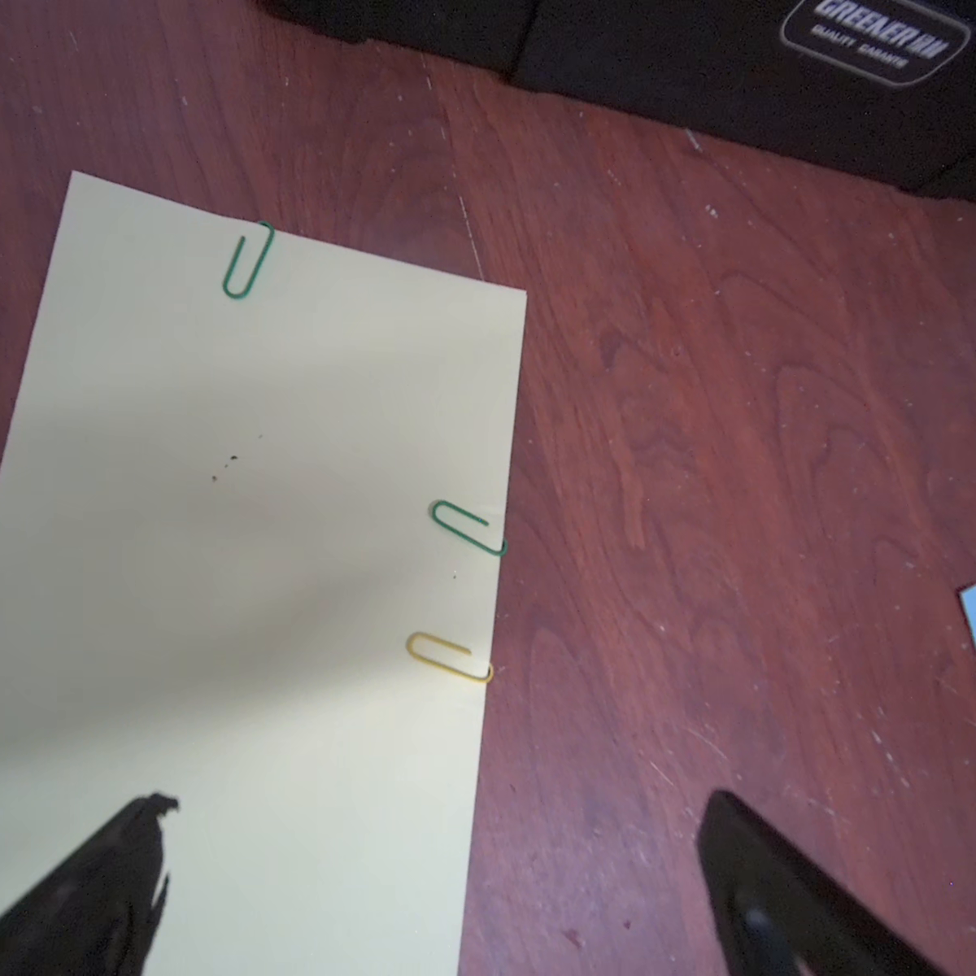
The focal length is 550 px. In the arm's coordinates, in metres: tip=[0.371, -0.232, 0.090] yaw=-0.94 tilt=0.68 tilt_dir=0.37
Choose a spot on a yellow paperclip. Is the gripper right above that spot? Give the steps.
Yellow paperclip: pixel (448, 658)
Going straight down, the gripper lands at: (385, 725)
Error right in the image ≈ 0.020 m
Error up in the image ≈ 0.019 m
Image right, in the arm's axes = (cos(yaw), sin(yaw)) = (cos(-0.94), sin(-0.94)) = (0.590, -0.808)
Image up, in the arm's axes = (-sin(yaw), cos(yaw)) = (0.808, 0.590)
Move = error right * image right + error up * image up = 0.020 * (0.590, -0.808) + 0.019 * (0.808, 0.590) = (0.027, -0.005) m
New position = tip + move = (0.371, -0.232) + (0.027, -0.005) = (0.398, -0.237) m
Distance to move = sqrt(0.027^2 + (-0.005)^2) = 0.027 m
Lined up (within 0.02 m)? 0.027 >= 0.02, so no
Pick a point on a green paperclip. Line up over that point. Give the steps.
Green paperclip: pixel (467, 527)
Going straight down, the gripper lands at: (385, 725)
Error right in the image ≈ 0.026 m
Error up in the image ≈ 0.058 m
Image right, in the arm's axes = (cos(yaw), sin(yaw)) = (cos(-0.94), sin(-0.94)) = (0.590, -0.808)
Image up, in the arm's axes = (-sin(yaw), cos(yaw)) = (0.808, 0.590)
Move = error right * image right + error up * image up = 0.026 * (0.590, -0.808) + 0.058 * (0.808, 0.590) = (0.062, 0.013) m
New position = tip + move = (0.371, -0.232) + (0.062, 0.013) = (0.433, -0.219) m
Distance to move = sqrt(0.062^2 + 0.013^2) = 0.063 m
Lined up to begin with (within 0.02 m)? 0.063 >= 0.02, so no
